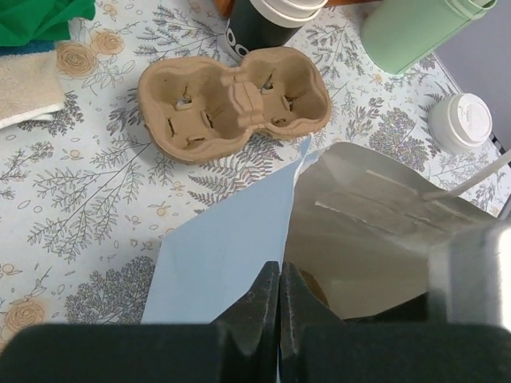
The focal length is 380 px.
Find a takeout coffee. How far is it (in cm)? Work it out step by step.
Position in the image: (461, 123)
Endpoints: (432, 136), (489, 110)
Span in pixels = sqrt((489 - 432)^2 + (136 - 110)^2) = 63 px
Physical span: about 9.9 cm
Distance = focal length * physical span / span in pixels = 380 * 9.9 / 63 = 59.7 cm
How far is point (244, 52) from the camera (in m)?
0.449
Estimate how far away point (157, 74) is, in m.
0.365
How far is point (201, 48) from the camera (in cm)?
45.2
